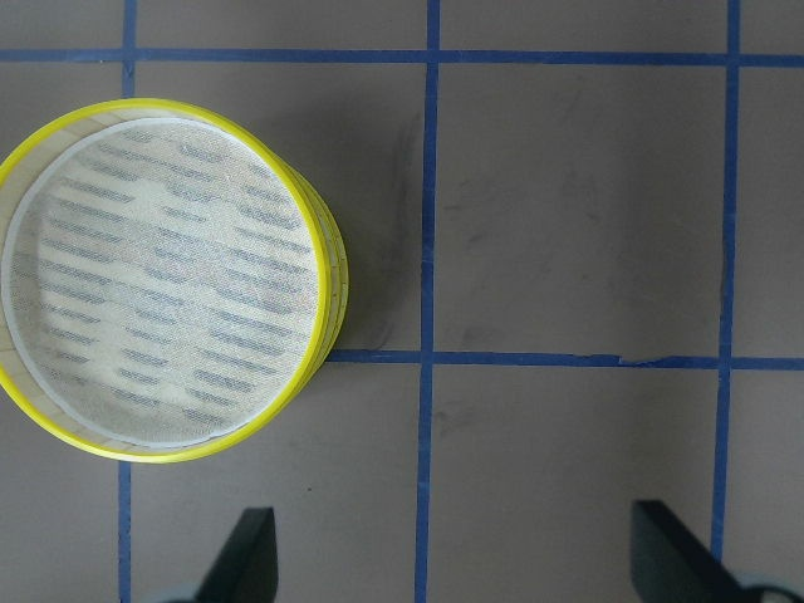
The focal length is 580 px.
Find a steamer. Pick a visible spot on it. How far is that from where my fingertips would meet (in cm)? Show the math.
Where the fingertips would meet: pixel (448, 516), depth ≈ 16.0 cm
Steamer: pixel (156, 283), depth ≈ 37.9 cm
Ahead = object depth - fingertip depth = 37.9 - 16.0 = 21.9 cm
Right of the fingertips ≈ -17.6 cm
Down from the fingertips ≈ -6.9 cm
Distance = √(ahead² + right² + down²) = √(21.9² + (-17.6)² + (-6.9)²) = 28.9 cm
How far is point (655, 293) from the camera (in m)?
0.462
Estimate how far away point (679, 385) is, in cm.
46.5
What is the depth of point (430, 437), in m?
0.468
